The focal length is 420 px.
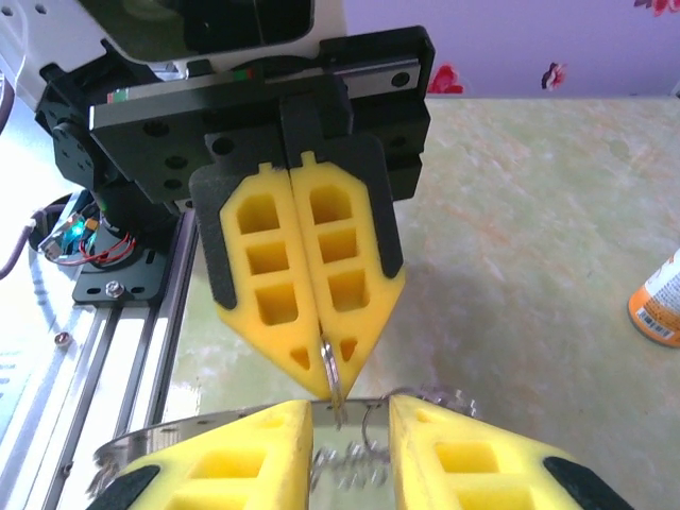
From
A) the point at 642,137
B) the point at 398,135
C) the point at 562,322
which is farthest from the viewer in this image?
the point at 642,137

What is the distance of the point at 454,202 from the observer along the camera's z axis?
0.432m

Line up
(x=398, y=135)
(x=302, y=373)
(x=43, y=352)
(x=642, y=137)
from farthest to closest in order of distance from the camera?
1. (x=642, y=137)
2. (x=43, y=352)
3. (x=398, y=135)
4. (x=302, y=373)

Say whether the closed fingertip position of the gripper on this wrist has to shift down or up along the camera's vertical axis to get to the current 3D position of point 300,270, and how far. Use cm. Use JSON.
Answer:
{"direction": "up", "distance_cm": 3.3}

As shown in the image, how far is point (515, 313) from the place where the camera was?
0.345 metres

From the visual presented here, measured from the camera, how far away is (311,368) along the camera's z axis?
10.6cm

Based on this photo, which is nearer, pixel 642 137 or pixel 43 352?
pixel 43 352

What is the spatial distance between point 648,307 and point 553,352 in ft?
0.274

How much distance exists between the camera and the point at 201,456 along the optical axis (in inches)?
2.67

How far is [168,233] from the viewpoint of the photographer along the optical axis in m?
0.375

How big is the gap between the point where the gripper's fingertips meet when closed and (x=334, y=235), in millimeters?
45

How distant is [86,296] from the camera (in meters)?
0.329

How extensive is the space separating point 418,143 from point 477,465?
0.368ft

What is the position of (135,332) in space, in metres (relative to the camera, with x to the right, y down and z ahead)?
(-0.162, 0.060, 0.321)

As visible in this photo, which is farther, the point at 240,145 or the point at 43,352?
the point at 43,352

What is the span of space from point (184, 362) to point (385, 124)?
0.245 meters

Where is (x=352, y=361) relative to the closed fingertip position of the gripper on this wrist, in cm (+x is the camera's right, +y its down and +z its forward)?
(0.1, -0.9, 1.5)

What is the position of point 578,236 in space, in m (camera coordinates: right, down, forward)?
(0.233, -0.019, 0.406)

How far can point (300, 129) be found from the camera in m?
0.111

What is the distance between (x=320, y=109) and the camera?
0.378 ft

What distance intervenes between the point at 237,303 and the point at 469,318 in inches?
10.71

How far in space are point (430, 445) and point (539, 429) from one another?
0.863ft

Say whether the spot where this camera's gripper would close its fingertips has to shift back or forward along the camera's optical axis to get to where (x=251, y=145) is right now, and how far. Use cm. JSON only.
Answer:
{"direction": "forward", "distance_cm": 2.2}

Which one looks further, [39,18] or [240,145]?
[39,18]

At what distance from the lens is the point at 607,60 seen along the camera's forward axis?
63.5cm

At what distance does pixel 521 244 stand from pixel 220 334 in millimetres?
285

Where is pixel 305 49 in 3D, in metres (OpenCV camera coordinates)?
(-0.012, -0.064, 0.127)
